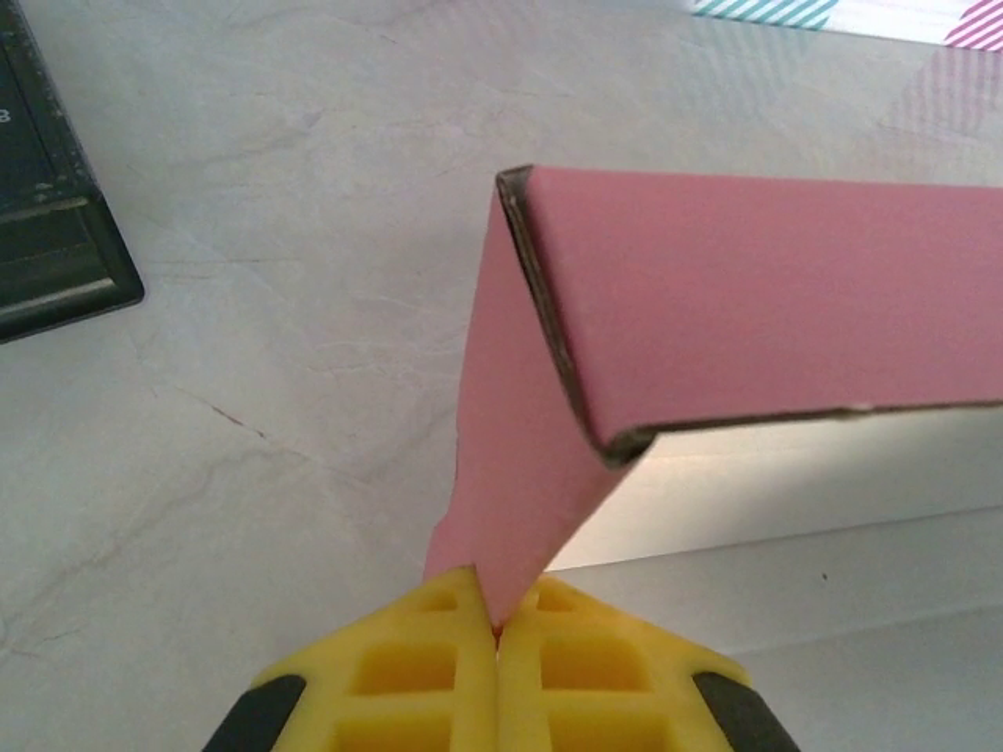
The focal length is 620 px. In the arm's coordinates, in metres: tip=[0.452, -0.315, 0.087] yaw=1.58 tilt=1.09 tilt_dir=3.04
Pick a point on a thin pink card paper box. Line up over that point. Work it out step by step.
Thin pink card paper box: pixel (754, 298)
Going straight down, the gripper lands at: (497, 610)
Error right in the picture ≈ 0.013 m
Error up in the picture ≈ 0.016 m
Picture right, in the arm's axes = (cos(yaw), sin(yaw)) = (cos(1.58), sin(1.58)) = (-0.009, 1.000)
Picture up, in the arm's axes = (-sin(yaw), cos(yaw)) = (-1.000, -0.009)
Move = error right × picture right + error up × picture up = 0.013 × (-0.009, 1.000) + 0.016 × (-1.000, -0.009) = (-0.016, 0.013) m
Target = tip + move = (0.452, -0.315) + (-0.016, 0.013) = (0.436, -0.302) m
Distance to move = √((-0.016)² + 0.013²) = 0.021 m
Lined up before the move (within 0.02 m)? 0.021 ≥ 0.02, so no
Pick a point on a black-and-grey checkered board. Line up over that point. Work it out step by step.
Black-and-grey checkered board: pixel (47, 204)
Going straight down, the gripper lands at: (497, 610)
Error right in the picture ≈ -0.106 m
Error up in the picture ≈ 0.095 m
Picture right, in the arm's axes = (cos(yaw), sin(yaw)) = (cos(1.58), sin(1.58)) = (-0.009, 1.000)
Picture up, in the arm's axes = (-sin(yaw), cos(yaw)) = (-1.000, -0.009)
Move = error right × picture right + error up × picture up = -0.106 × (-0.009, 1.000) + 0.095 × (-1.000, -0.009) = (-0.094, -0.107) m
Target = tip + move = (0.452, -0.315) + (-0.094, -0.107) = (0.358, -0.422) m
Distance to move = √((-0.094)² + (-0.107)²) = 0.142 m
Lined up before the move (within 0.02 m)? 0.142 ≥ 0.02, so no
